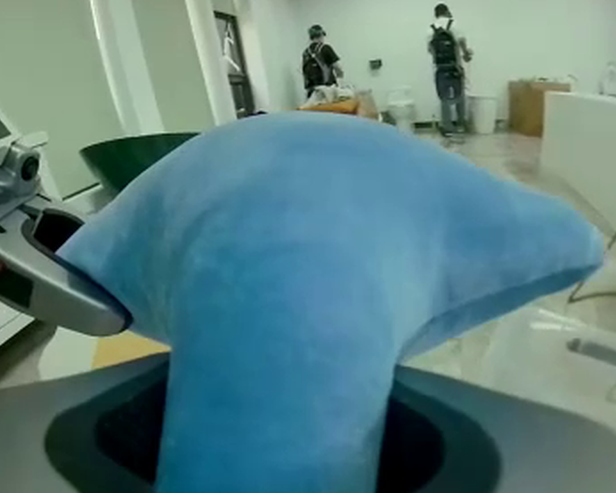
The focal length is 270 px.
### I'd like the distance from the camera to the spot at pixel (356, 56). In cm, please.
346.6 centimetres

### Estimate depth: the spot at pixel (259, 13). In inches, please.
98.7 inches

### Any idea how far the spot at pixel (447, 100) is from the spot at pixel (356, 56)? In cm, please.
153.5 centimetres

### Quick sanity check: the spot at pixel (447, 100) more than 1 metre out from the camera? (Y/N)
Y

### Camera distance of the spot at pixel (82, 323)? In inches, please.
4.6 inches

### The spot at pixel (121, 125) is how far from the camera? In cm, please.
149.8 centimetres

